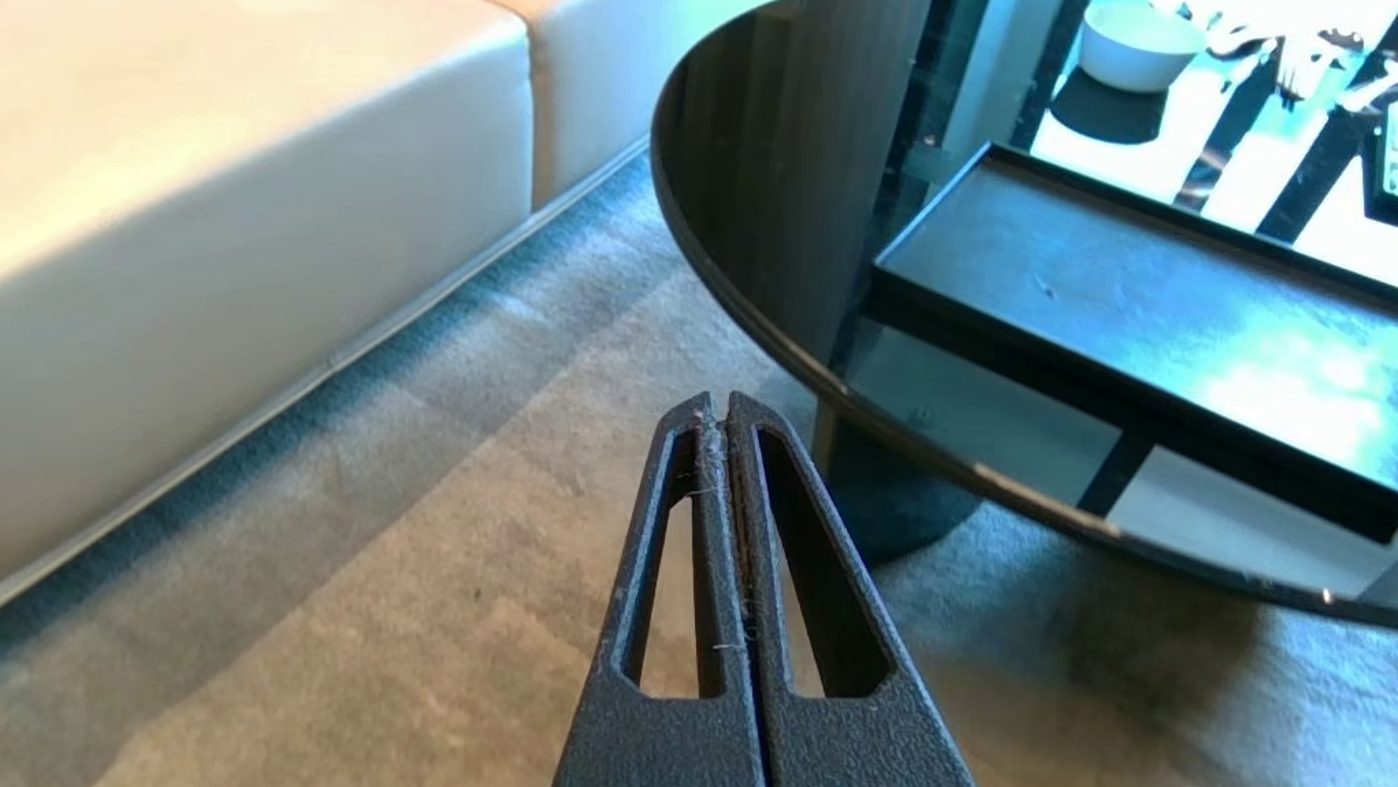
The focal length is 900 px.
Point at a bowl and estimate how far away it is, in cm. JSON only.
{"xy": [1140, 39], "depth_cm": 94.3}
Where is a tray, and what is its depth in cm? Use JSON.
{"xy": [1249, 353], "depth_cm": 61.1}
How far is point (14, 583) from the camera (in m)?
0.79
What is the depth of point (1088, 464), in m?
0.54
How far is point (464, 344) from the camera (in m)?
1.25
